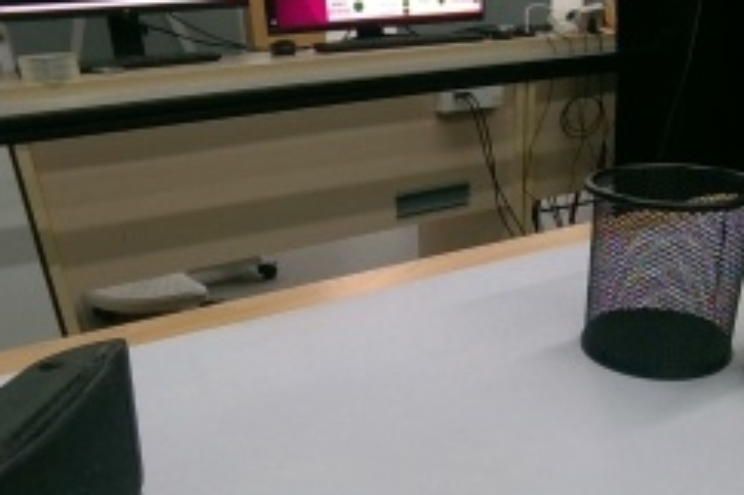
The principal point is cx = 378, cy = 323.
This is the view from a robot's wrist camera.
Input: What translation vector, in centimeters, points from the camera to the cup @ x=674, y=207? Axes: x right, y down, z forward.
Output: [14.1, -5.5, 31.9]
